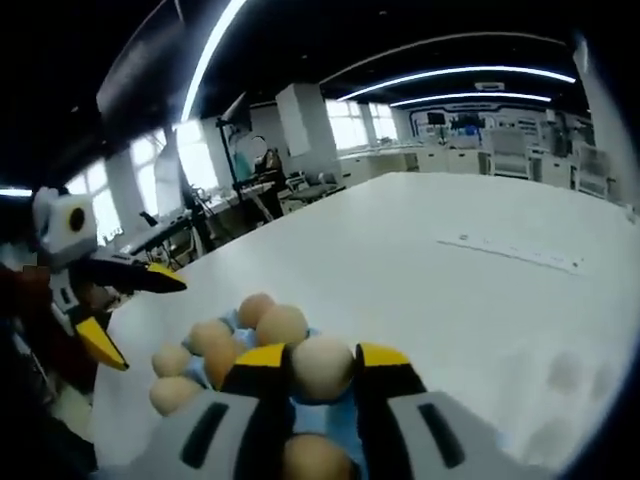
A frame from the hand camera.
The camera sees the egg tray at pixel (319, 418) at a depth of 0.084 meters.
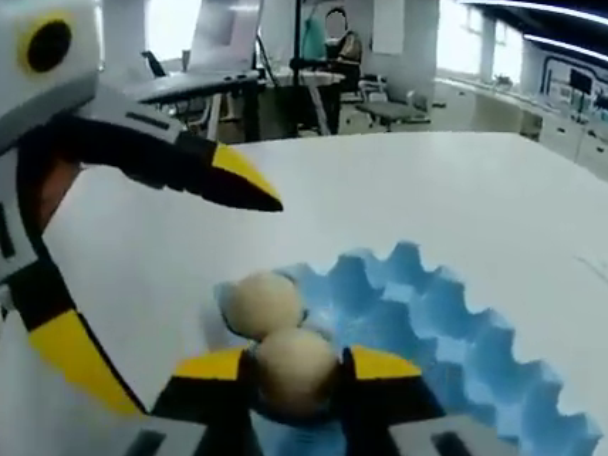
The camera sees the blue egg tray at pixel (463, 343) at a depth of 0.130 meters.
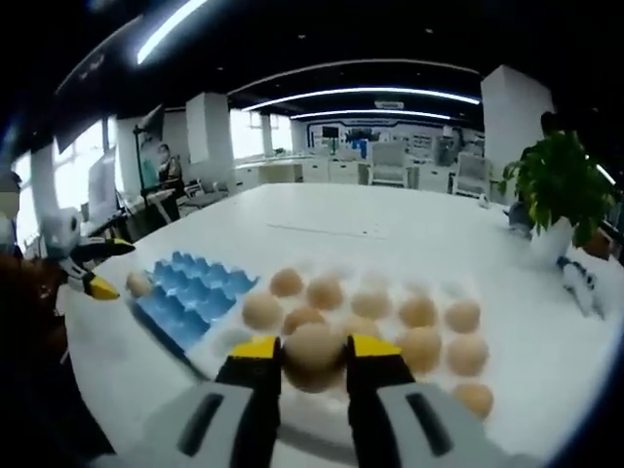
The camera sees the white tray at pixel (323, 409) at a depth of 0.114 meters.
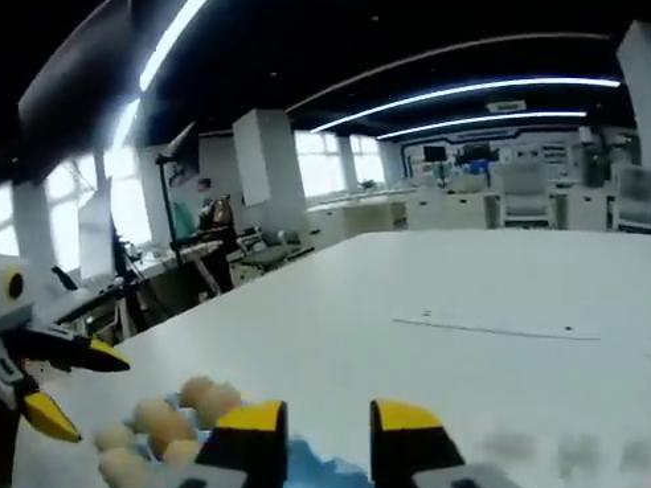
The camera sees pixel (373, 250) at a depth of 0.817 meters.
